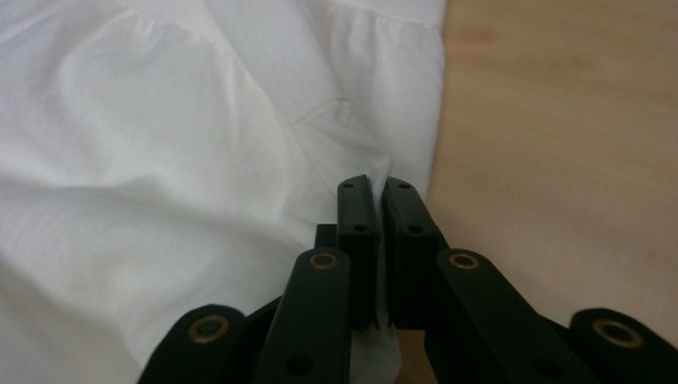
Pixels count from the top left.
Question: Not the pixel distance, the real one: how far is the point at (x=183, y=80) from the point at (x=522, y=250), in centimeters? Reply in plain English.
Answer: Roughly 16.8 cm in a straight line.

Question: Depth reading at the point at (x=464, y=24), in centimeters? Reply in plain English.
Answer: Roughly 14.7 cm from the viewpoint.

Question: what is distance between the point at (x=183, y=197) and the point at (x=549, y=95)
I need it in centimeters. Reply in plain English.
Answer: Estimated: 14.8 cm.

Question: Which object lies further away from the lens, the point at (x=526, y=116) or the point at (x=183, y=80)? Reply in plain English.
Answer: The point at (x=183, y=80) is farther.

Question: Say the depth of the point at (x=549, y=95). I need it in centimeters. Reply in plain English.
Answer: It's about 12.7 cm away.

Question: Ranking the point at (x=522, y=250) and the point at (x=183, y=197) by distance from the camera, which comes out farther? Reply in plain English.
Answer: The point at (x=183, y=197).

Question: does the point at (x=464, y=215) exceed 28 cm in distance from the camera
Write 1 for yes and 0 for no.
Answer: 0

